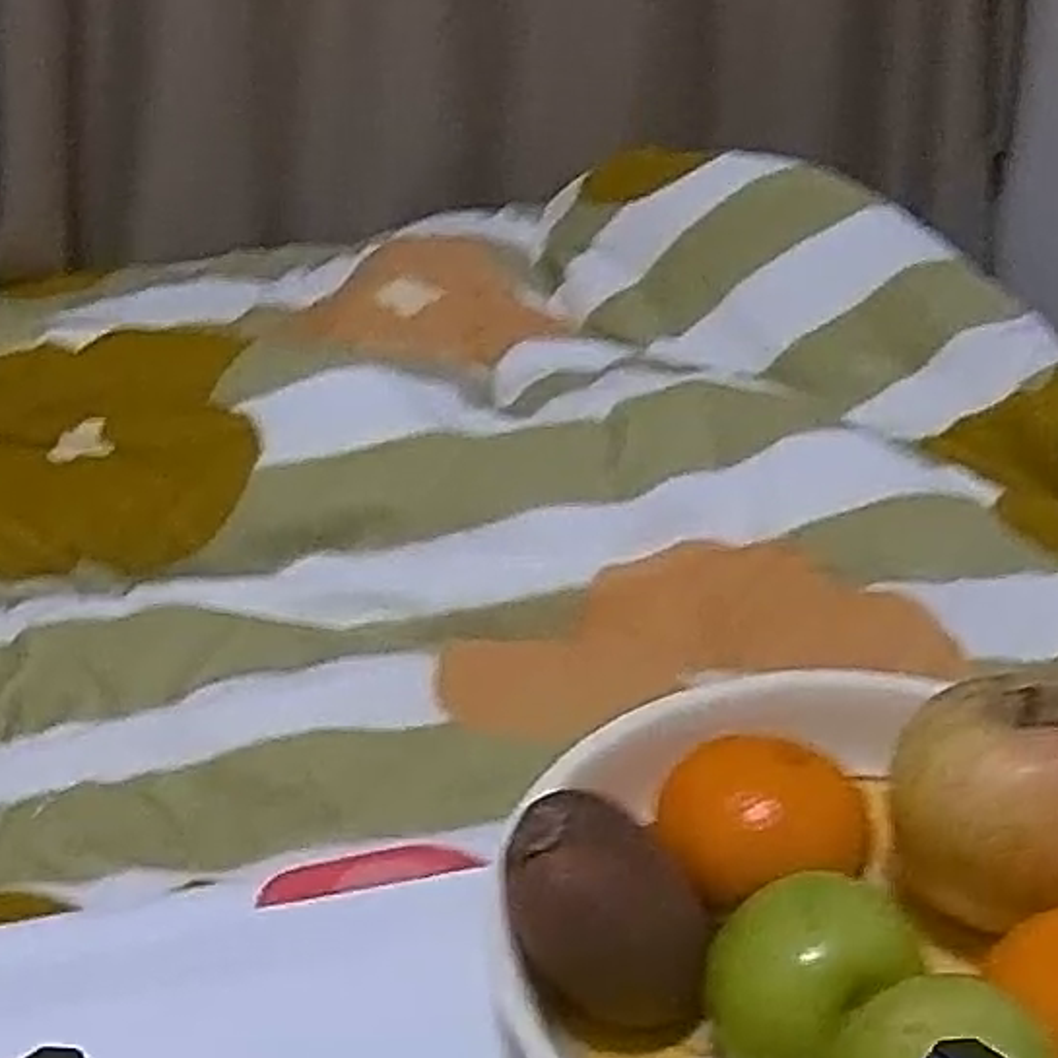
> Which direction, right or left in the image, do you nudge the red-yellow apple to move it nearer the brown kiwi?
left
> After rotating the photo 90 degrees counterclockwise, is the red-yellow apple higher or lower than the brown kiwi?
higher
